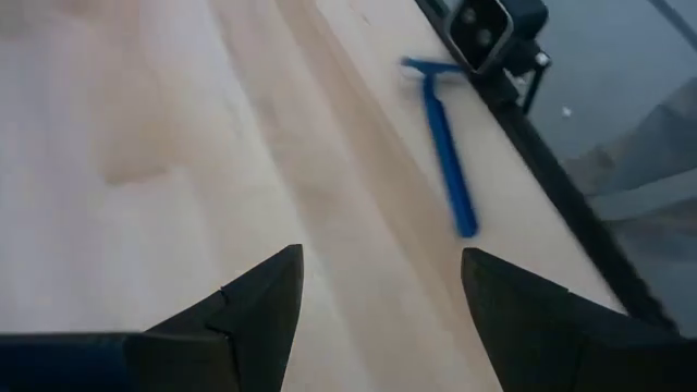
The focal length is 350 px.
What's the range from the camera to pixel <206, 366>, in centimeters?
Answer:
5.0 cm
Identify whichever of pixel <489, 198> and pixel <351, 330> lies farther from the camera.
Answer:
Pixel <489, 198>
Please estimate how far the blue razor at <447, 152> lies from pixel <539, 242>. In centimeters, please.
Answer:
7.6 cm
Quick one: depth of the blue razor at <447, 152>, in centimeters?
Answer:
22.0 cm
Find which of pixel <561, 342> and pixel <539, 242> lies farther from the camera.
Answer:
Pixel <539, 242>
Give the depth of pixel <217, 166> relative to the camera. In centimeters, please.
Answer:
20.8 cm
